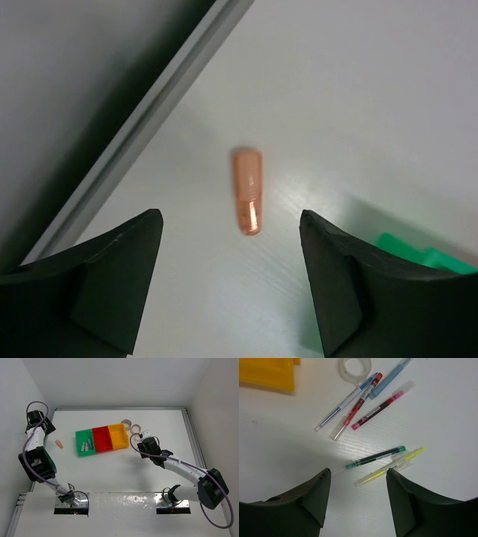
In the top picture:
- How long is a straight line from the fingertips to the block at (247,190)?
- 13.9 cm.
